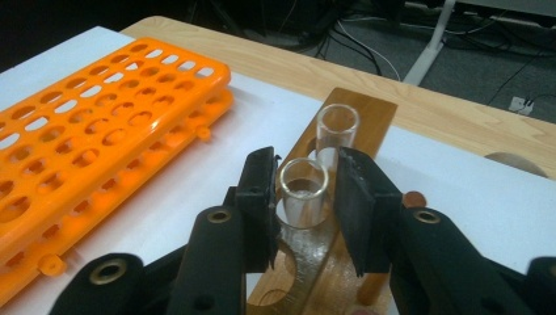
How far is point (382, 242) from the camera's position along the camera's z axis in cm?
7.4

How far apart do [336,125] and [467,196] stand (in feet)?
0.547

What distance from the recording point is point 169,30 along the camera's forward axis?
0.447 metres

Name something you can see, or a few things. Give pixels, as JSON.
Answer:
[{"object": "clear open-topped glass tube", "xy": [302, 197]}]

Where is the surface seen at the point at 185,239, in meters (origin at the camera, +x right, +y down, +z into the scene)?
(-0.064, 0.057, 0.197)

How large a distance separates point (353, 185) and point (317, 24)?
1.592m

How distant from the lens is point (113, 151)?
0.188 meters

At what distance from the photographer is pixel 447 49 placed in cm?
145.6

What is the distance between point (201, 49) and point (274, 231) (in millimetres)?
381

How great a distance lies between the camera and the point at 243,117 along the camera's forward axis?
0.900 feet

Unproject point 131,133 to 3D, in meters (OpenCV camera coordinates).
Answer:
(-0.102, -0.017, 0.199)

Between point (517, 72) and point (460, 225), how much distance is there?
1552 mm

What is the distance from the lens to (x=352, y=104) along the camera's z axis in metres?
0.148

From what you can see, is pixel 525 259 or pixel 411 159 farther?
pixel 411 159

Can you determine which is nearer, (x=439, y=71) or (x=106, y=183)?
(x=106, y=183)

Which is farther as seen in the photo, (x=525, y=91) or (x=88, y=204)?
(x=525, y=91)

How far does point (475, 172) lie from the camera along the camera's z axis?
218 millimetres

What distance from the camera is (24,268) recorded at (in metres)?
0.168
